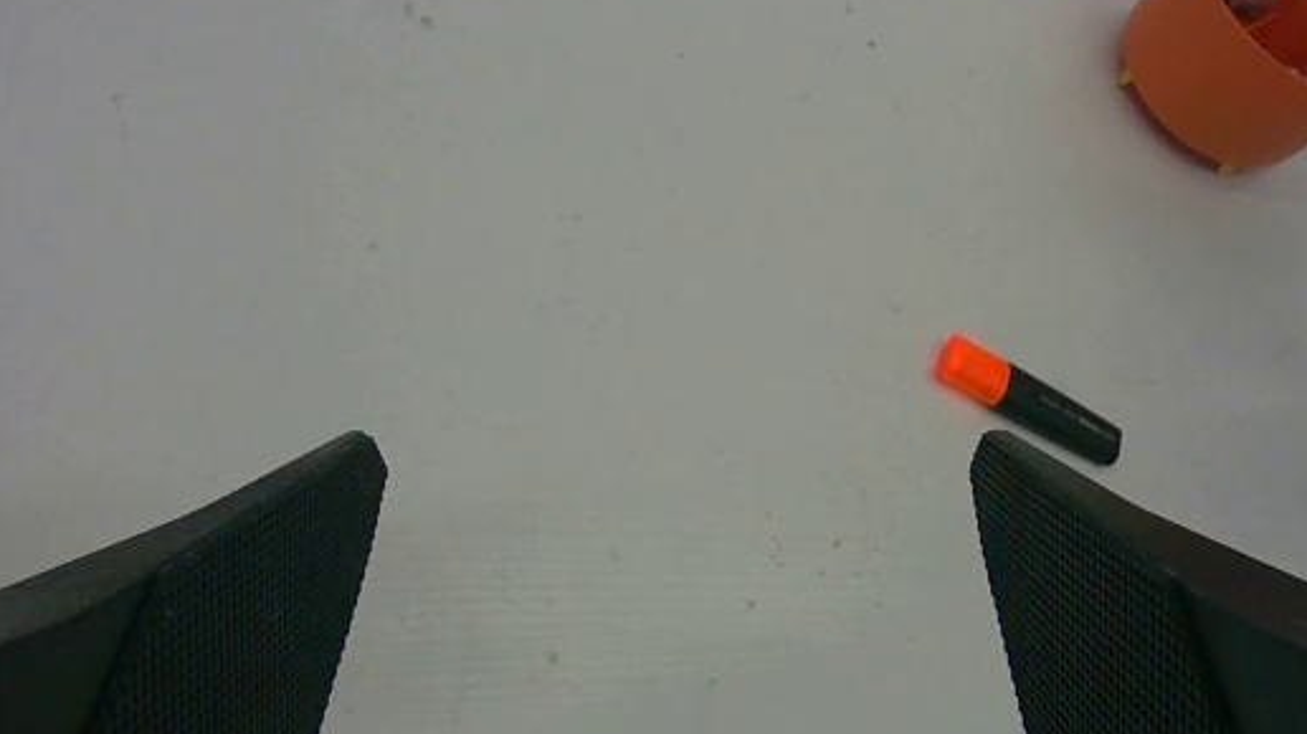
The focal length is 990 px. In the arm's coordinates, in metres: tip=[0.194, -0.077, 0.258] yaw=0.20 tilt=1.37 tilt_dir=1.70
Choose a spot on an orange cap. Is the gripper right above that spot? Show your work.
Orange cap: pixel (966, 365)
Where the gripper would land: (470, 728)
Offset right in the image ≈ 0.219 m
Offset up in the image ≈ 0.175 m
Image right, in the arm's axes = (cos(yaw), sin(yaw)) = (cos(0.20), sin(0.20)) = (0.980, 0.199)
Image up, in the arm's axes = (-sin(yaw), cos(yaw)) = (-0.199, 0.980)
Move = offset right × image right + offset up × image up = 0.219 × (0.980, 0.199) + 0.175 × (-0.199, 0.980) = (0.180, 0.215) m
Target = tip + move = (0.194, -0.077) + (0.180, 0.215) = (0.374, 0.138) m
Distance to move = √(0.180² + 0.215²) = 0.280 m
Lined up (within 0.02 m)? 0.280 ≥ 0.02, so no
